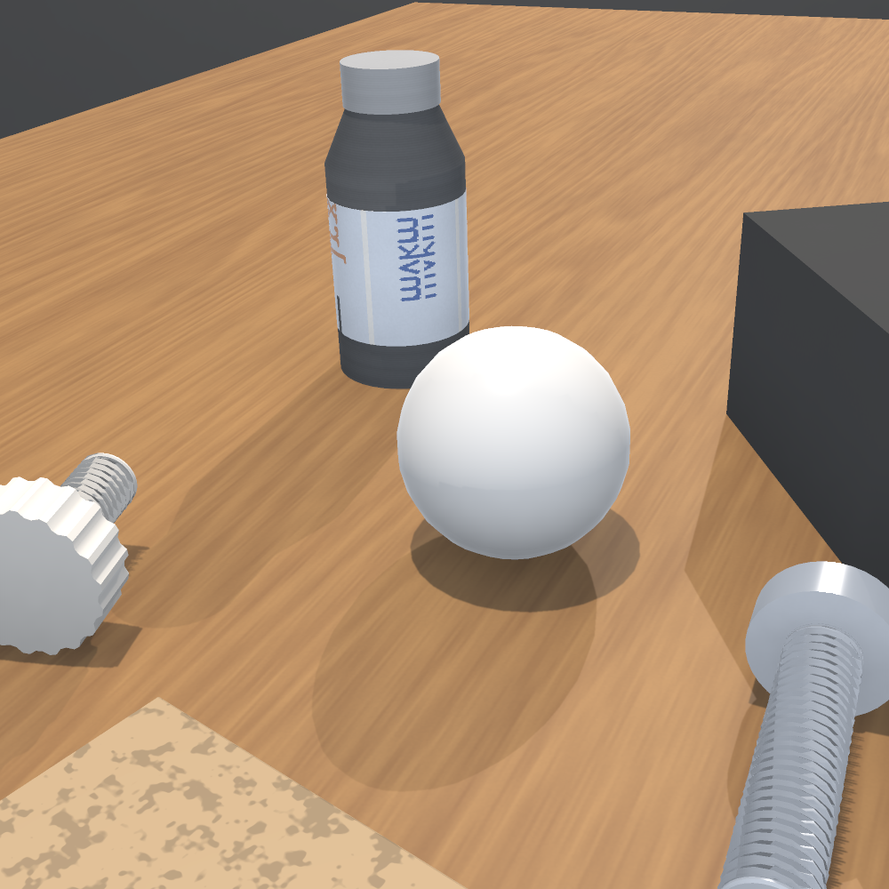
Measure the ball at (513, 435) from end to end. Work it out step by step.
True size ≈ 5.4 cm
Edge pixels: (513, 326), (513, 558)
Size in pixels = 558 - 326 = 232 px
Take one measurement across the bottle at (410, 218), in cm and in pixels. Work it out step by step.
True size ≈ 4.3 cm
Edge pixels: (329, 223), (465, 215)
Size in pixels = sqrt((465 - 329)^2 + (223 - 215)^2) = 136 px
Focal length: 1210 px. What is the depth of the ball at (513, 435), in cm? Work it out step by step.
Depth = focal length * true size / size in pixels = 1210 * 5.4 / 232 = 28.2 cm
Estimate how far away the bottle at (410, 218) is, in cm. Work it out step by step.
Depth = focal length * true size / size in pixels = 1210 * 4.3 / 136 = 38.3 cm
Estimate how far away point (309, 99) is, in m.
0.780
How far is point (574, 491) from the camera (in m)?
0.273
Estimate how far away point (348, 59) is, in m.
0.366
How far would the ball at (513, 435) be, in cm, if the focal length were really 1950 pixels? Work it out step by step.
Depth = focal length * true size / size in pixels = 1950 * 5.4 / 232 = 45.4 cm
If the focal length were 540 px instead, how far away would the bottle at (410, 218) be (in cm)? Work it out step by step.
Depth = focal length * true size / size in pixels = 540 * 4.3 / 136 = 17.1 cm
